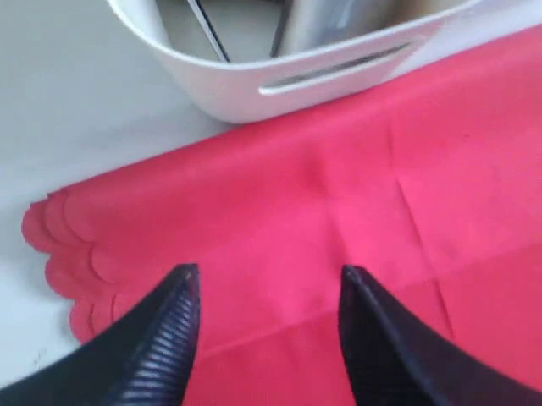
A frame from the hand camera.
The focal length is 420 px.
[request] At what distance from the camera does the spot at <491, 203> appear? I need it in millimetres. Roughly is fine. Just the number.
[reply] 299
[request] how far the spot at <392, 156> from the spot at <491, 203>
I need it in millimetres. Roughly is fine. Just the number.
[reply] 77
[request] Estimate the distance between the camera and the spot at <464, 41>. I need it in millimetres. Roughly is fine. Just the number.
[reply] 311
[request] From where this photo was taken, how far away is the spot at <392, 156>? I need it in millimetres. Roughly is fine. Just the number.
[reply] 300
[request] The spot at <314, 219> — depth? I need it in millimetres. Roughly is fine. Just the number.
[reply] 294
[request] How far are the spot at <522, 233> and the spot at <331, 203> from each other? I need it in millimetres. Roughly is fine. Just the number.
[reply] 137
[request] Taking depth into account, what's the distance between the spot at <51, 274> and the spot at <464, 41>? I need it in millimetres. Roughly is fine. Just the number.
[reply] 337
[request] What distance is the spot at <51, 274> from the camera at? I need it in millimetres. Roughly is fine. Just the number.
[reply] 284
